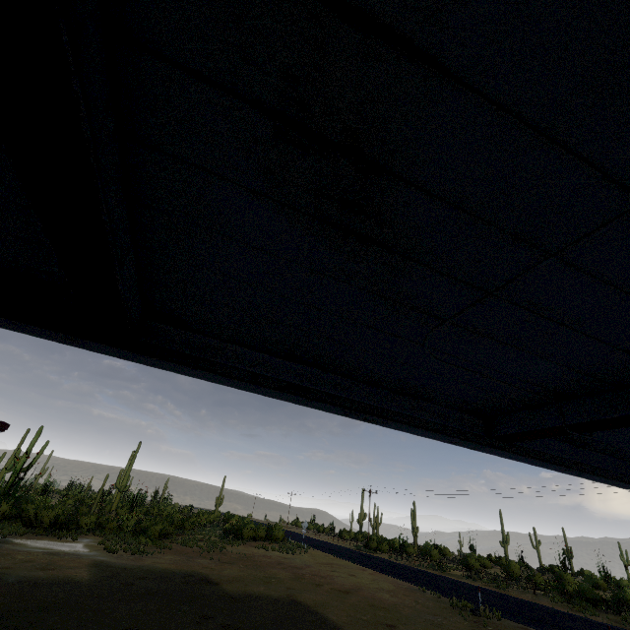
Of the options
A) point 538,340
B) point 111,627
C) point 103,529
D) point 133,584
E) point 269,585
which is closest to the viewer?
point 538,340

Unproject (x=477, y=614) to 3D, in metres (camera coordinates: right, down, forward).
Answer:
(8.04, 14.79, 15.54)

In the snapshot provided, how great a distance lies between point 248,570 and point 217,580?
4.40 meters

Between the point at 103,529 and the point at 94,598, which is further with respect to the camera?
the point at 103,529

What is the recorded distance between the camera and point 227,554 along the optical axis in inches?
982

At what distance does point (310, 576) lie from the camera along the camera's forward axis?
20203 mm

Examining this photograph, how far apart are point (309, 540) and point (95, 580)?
1690 inches

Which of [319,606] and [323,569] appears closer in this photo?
[319,606]

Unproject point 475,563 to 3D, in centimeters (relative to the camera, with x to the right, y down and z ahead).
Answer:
(1878, 2900, 3675)

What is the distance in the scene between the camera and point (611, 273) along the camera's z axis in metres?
1.42

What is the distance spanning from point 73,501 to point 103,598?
5200 centimetres

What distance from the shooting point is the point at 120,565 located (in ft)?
52.4

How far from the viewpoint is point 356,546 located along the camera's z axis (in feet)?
164

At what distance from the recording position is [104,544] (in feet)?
71.1

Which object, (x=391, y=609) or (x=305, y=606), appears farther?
(x=391, y=609)

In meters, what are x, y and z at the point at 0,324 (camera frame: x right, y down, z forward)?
(-2.17, 0.06, 2.18)

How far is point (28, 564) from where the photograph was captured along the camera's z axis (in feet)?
44.9

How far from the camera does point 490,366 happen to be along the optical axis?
7.68 ft

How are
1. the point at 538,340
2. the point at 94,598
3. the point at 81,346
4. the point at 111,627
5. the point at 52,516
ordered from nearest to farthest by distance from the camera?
the point at 538,340 → the point at 81,346 → the point at 111,627 → the point at 94,598 → the point at 52,516

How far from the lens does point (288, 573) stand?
801 inches

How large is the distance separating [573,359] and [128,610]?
14.2 metres

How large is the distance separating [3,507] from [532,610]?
37.3 meters

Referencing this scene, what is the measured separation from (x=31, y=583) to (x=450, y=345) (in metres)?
17.0
